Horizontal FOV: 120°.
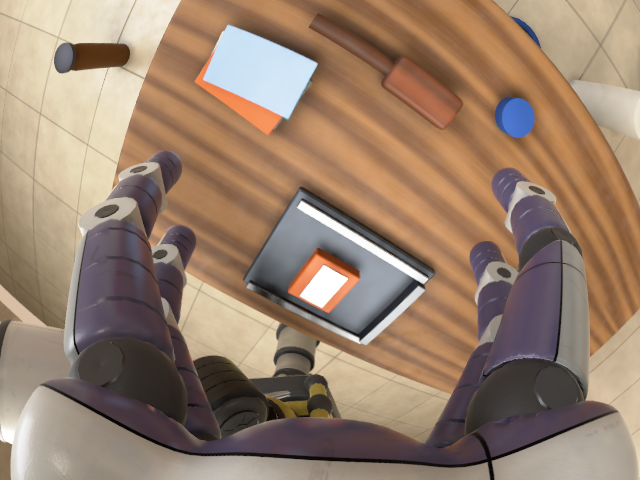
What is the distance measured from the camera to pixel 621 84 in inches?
32.36

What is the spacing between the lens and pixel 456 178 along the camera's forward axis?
1.335ft

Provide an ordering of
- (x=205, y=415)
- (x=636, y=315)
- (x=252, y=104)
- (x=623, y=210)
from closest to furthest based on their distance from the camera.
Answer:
(x=205, y=415) < (x=252, y=104) < (x=623, y=210) < (x=636, y=315)

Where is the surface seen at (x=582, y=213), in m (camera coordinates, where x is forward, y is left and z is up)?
(0.408, -0.475, 0.048)

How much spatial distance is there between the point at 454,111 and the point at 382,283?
0.29 meters

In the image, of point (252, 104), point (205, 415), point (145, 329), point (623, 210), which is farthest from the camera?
point (623, 210)

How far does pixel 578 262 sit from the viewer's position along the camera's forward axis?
0.08 m

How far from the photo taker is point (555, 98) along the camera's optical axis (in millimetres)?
325

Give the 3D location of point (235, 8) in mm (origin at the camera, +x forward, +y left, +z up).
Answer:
(310, 111, 303)

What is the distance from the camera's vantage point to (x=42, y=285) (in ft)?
5.82

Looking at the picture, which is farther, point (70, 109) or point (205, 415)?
point (70, 109)

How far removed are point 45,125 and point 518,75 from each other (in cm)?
202.9

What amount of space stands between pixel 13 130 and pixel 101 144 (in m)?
0.88

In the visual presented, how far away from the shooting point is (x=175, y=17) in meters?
0.31

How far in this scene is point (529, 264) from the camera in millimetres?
90

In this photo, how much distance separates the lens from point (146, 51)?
97.7 cm

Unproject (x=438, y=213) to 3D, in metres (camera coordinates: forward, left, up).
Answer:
(0.437, -0.179, 0.040)

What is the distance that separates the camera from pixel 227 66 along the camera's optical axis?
33.4 cm

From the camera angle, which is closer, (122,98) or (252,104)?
(252,104)

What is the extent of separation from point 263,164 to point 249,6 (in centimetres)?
22.5

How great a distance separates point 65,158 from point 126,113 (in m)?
0.55

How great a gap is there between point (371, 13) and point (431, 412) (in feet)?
8.56

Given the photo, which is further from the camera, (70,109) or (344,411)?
(344,411)
